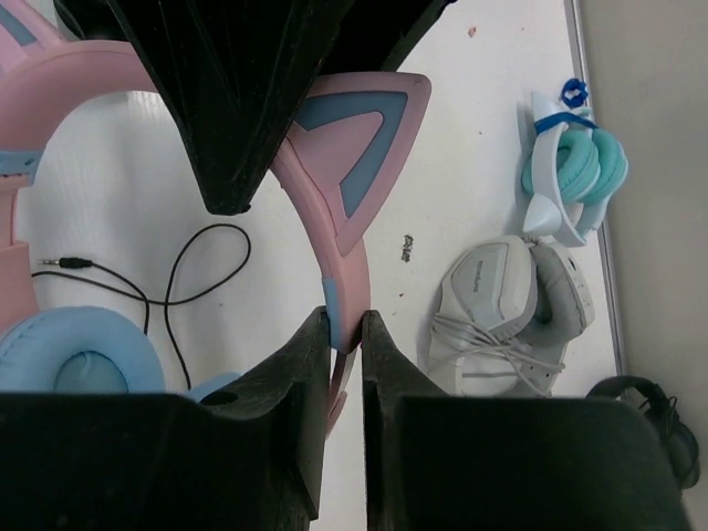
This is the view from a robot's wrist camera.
1. How far do you reckon pixel (82, 300) is from pixel (544, 301) (metres)? Answer in JSON.
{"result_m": 0.424}
2. Guess how far pixel (303, 118) is from the lens. Use metres. Answer in JSON.
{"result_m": 0.120}
3. How far into the scene is pixel (459, 66), counting from the camera (metres)? Answer in JSON.
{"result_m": 0.485}
4. quick q: pixel (544, 301) under 0.63 m from the cam? Answer in JSON.
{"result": true}
5. Quick one: depth of pixel (674, 342) (metres)? Answer in JSON.
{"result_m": 0.582}
6. Let me know the depth of pixel (371, 228). Use metres. Answer in JSON.
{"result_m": 0.434}
7. what is distance of pixel (498, 148) to the camera
Use metres. Answer in JSON.
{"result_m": 0.511}
